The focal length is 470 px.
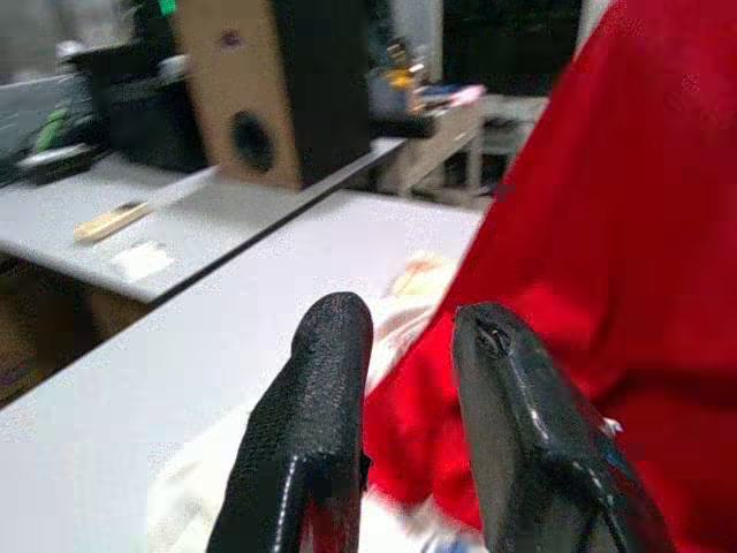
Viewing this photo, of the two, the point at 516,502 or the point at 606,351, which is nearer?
the point at 516,502

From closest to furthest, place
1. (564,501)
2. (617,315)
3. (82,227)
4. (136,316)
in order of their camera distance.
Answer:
(564,501) → (617,315) → (136,316) → (82,227)

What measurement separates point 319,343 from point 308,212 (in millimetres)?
712

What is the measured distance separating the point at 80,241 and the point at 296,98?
41.7 cm

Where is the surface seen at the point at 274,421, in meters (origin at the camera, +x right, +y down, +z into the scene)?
(-0.013, 0.019, 0.063)

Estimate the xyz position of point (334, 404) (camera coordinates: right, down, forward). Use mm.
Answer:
(-5, 18, 65)

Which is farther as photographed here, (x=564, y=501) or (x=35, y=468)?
(x=35, y=468)

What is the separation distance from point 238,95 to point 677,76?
729mm

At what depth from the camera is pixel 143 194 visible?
893 millimetres

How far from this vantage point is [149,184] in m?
0.934

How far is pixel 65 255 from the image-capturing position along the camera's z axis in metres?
0.709

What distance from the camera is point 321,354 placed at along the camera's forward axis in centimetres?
7.4

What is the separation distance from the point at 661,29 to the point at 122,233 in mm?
765

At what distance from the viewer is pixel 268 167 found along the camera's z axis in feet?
2.792

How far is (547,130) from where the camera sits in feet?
0.914

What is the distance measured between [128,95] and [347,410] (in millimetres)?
1070

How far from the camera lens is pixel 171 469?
0.345 meters

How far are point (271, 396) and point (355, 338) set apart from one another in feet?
0.065

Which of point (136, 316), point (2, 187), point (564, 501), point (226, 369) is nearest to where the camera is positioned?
point (564, 501)

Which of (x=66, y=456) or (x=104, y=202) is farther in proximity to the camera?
(x=104, y=202)

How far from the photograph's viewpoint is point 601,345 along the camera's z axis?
266mm

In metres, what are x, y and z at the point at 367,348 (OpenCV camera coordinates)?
(-0.001, 0.013, 0.086)

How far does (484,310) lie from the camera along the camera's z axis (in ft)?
0.274
